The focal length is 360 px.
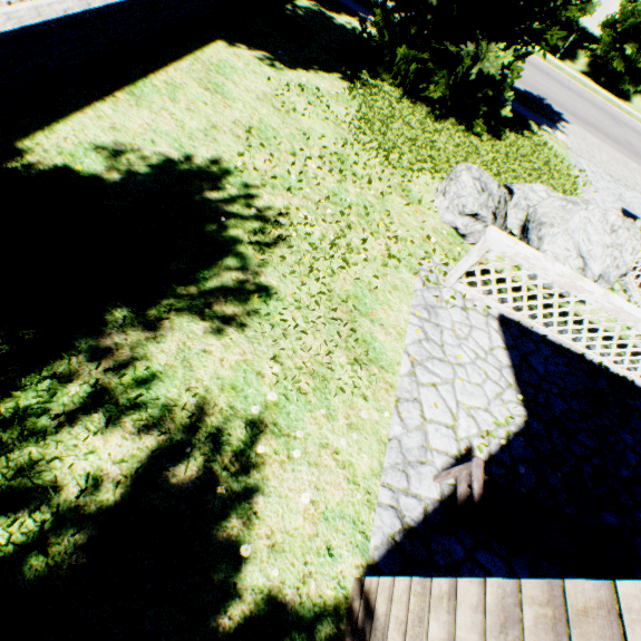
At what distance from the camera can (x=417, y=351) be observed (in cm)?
481

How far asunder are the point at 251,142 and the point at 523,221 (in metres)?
5.86

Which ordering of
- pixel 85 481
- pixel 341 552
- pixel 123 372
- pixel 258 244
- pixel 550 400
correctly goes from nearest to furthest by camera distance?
pixel 85 481
pixel 341 552
pixel 123 372
pixel 258 244
pixel 550 400

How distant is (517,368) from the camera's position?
5.36 meters

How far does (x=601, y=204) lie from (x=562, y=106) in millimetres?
8800

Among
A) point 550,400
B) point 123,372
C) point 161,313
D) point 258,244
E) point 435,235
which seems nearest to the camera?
point 123,372

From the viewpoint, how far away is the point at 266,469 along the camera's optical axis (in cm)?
329

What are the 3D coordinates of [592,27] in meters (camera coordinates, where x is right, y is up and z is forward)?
(22.54, 24.14, 30.00)

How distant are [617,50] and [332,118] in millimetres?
27681

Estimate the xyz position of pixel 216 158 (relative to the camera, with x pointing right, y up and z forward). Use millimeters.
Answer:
(-1571, 2454, 5592)

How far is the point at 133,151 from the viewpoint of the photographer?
5044 millimetres

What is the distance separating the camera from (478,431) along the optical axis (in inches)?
174

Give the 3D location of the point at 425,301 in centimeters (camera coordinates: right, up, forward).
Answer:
(162, 28, 546)

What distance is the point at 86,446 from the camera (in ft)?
9.58

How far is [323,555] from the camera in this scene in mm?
3050

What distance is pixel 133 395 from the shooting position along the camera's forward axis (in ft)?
10.7

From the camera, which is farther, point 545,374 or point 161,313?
point 545,374

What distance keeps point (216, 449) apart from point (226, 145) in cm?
480

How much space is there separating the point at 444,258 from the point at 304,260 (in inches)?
108

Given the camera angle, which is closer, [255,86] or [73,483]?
[73,483]

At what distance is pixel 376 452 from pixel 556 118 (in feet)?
57.1

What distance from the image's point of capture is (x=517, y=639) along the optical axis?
149cm

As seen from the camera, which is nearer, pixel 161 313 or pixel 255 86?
pixel 161 313
